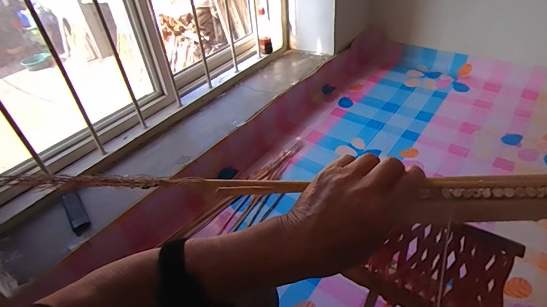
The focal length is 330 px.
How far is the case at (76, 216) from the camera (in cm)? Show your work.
Edges: (67, 193), (84, 232)
Physical size ≈ 12.6 cm
Apparent size = √((84 − 67)² + (232 − 193)²) = 43 px
Distance from the camera = focal length × physical size / apparent size = 330 × 12.6 / 43 = 96.7 cm
